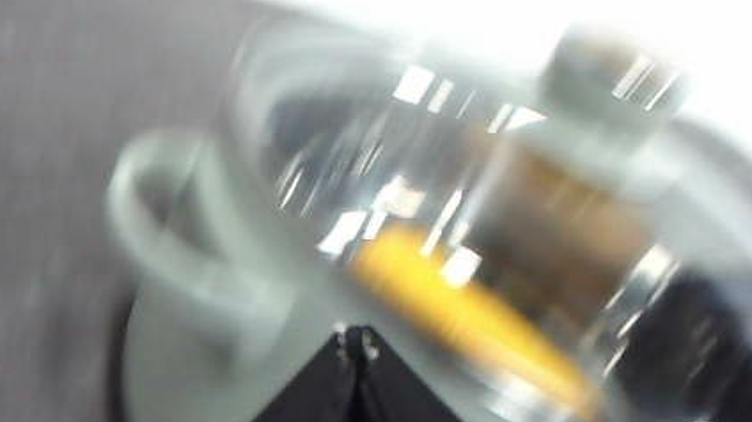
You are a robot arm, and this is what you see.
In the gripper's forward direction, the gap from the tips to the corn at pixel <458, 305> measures 16.5 cm.
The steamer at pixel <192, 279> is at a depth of 20.8 cm.
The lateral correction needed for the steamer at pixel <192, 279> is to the left.
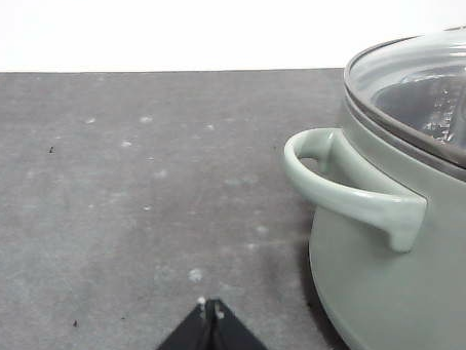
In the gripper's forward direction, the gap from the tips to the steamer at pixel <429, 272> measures 5.0 cm.
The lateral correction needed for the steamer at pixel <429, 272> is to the right.
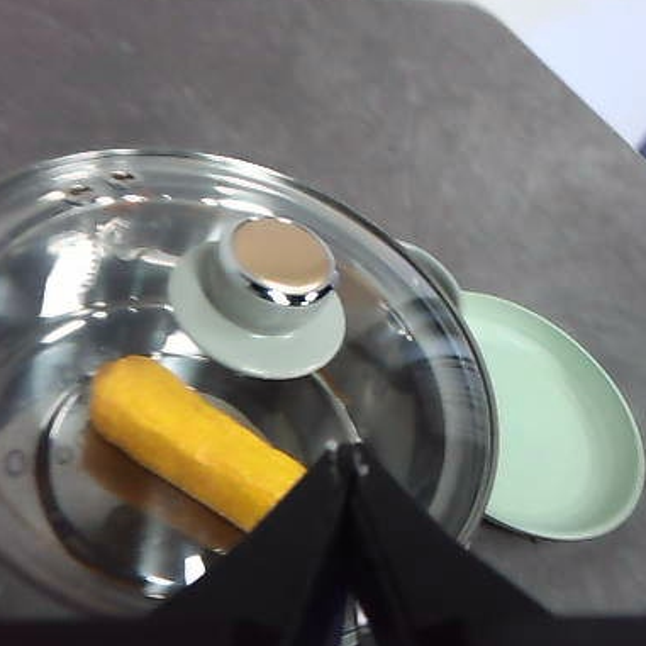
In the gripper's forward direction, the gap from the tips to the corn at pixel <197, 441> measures 18.3 cm.
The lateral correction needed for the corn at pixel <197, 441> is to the left.
